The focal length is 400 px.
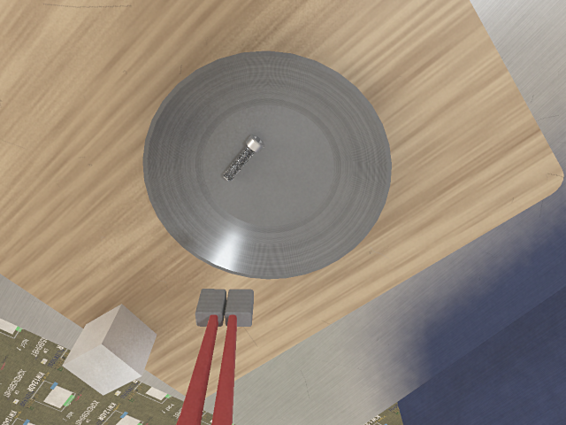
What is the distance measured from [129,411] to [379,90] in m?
1.899

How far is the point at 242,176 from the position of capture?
30.6 centimetres

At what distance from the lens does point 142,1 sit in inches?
9.86

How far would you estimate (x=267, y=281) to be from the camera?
0.361 m

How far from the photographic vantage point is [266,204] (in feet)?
1.041

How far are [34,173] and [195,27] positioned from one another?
17.0cm

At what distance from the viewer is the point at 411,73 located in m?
0.272

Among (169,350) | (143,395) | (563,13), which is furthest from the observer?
(143,395)

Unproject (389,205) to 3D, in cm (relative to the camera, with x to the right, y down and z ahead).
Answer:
(8.6, -0.5, 32.3)

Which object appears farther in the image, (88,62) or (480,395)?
(480,395)

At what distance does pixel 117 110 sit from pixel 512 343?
0.642 metres

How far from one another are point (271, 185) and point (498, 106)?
0.172 m

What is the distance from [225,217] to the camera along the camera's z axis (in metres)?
0.321

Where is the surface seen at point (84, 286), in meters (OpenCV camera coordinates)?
(-0.181, 0.067, 0.365)

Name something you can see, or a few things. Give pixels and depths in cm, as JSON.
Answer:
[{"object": "bolt", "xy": [244, 157], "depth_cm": 28.8}, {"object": "block", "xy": [111, 351], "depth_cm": 33.9}, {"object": "plate", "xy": [281, 185], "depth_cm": 30.9}]

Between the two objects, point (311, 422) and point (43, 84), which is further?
point (311, 422)

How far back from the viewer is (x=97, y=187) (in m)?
0.315

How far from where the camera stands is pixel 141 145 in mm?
298
